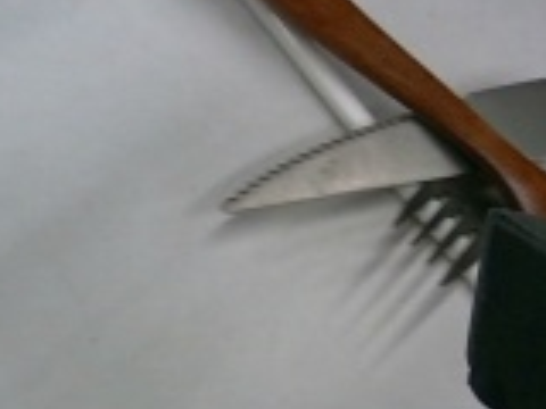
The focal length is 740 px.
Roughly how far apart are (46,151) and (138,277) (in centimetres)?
3.8

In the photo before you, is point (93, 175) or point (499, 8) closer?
point (93, 175)

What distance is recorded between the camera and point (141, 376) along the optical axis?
16.6 cm

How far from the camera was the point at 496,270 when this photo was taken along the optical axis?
0.10 meters

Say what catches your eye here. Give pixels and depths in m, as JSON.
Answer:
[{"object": "serrated knife", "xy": [390, 155], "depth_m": 0.191}, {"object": "white chopstick", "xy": [308, 63], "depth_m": 0.204}, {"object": "fork", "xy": [441, 240], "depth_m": 0.200}]

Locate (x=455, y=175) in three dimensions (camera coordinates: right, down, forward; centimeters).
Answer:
(4.4, -0.7, 19.7)

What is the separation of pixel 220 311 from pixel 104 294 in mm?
28

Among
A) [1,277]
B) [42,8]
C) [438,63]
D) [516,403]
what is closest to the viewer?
[516,403]

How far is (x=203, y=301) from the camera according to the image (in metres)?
0.18

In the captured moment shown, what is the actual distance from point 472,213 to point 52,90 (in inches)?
4.36

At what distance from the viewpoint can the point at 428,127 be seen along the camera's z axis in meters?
0.19

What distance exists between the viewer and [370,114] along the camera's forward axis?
20.5 centimetres

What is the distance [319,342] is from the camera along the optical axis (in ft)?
0.60

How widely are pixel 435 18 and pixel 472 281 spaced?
2.98 inches

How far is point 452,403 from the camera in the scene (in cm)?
18.9

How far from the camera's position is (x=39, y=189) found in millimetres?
171

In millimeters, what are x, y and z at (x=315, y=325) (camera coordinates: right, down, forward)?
(9, 29, 183)

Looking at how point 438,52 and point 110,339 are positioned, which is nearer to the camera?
point 110,339
